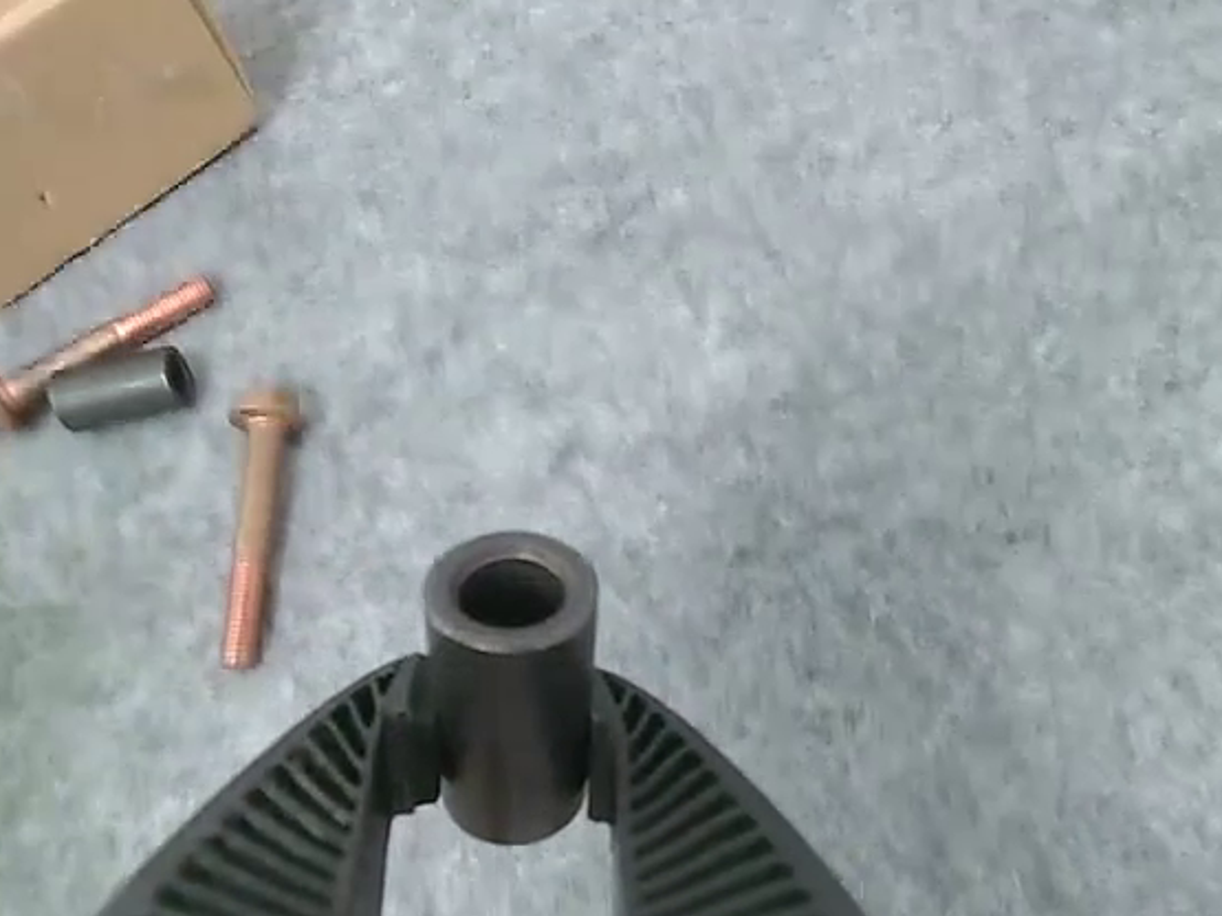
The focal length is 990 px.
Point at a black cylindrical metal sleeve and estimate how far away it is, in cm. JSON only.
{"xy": [131, 386], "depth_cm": 27.1}
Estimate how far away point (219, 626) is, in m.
0.26
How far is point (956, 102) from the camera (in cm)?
27.9
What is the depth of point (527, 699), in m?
0.10
